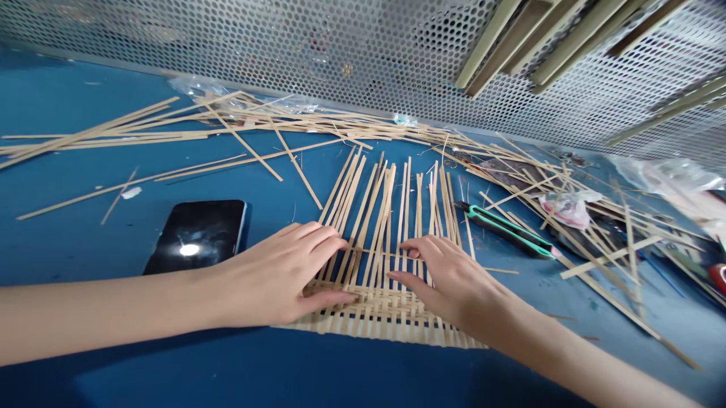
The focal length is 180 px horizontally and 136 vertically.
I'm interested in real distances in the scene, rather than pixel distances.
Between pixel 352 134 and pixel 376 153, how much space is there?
0.07m

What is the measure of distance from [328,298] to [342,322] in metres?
0.04

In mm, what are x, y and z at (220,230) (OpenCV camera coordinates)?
(-165, 40, 202)

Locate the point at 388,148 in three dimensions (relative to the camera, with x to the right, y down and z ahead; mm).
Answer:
(45, -147, 360)

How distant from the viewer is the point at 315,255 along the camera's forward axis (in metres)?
0.16

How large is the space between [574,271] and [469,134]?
0.42 m

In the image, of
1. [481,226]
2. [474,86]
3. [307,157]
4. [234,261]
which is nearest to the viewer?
[234,261]

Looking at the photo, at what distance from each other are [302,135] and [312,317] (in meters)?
0.36

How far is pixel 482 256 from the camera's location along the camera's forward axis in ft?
0.81

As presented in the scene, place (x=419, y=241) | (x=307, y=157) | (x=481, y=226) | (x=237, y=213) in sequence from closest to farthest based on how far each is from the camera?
(x=419, y=241), (x=237, y=213), (x=481, y=226), (x=307, y=157)

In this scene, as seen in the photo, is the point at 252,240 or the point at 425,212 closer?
the point at 252,240

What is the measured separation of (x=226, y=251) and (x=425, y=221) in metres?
0.25

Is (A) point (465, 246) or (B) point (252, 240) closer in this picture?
(B) point (252, 240)

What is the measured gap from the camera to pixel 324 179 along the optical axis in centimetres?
28.2

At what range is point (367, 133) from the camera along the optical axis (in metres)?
0.37

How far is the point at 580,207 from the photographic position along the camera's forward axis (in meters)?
0.32

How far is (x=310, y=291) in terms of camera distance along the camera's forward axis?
180 mm

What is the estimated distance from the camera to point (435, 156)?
368mm

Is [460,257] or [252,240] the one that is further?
[252,240]

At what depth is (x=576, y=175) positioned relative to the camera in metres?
0.43

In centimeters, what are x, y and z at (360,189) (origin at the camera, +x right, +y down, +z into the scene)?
(-0.8, -2.8, 27.9)

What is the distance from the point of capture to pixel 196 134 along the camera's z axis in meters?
0.29

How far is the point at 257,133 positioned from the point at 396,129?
0.921ft
